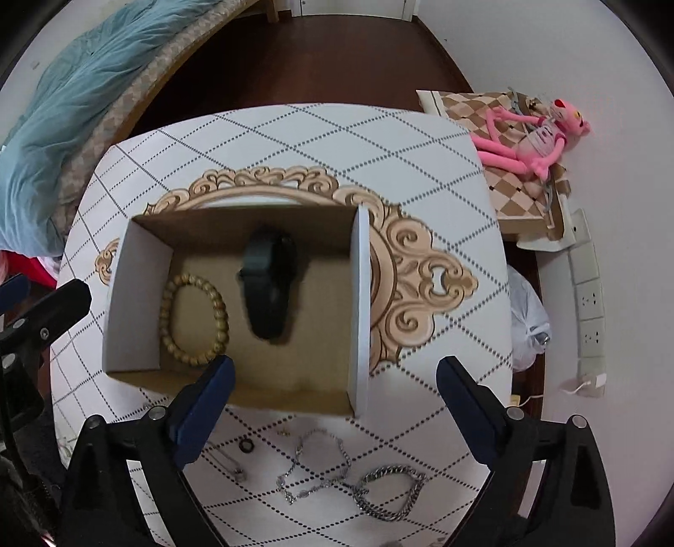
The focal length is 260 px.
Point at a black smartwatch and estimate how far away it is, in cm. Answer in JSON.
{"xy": [268, 272], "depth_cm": 16.1}
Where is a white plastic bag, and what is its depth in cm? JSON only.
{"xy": [530, 319], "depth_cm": 47.5}
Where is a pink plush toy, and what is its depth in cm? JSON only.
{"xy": [518, 160], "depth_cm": 50.1}
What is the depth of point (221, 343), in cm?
19.4
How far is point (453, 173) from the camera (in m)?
0.24
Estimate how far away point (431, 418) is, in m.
0.18
